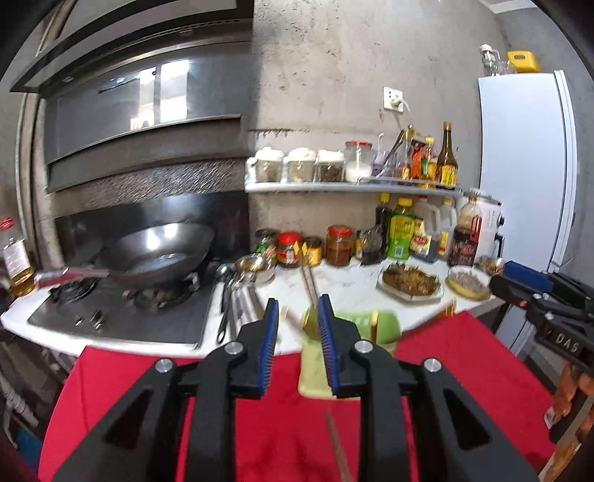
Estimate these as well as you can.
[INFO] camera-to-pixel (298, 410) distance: 29.4 cm
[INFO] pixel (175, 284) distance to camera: 55.0 cm
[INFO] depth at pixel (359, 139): 70.5 cm
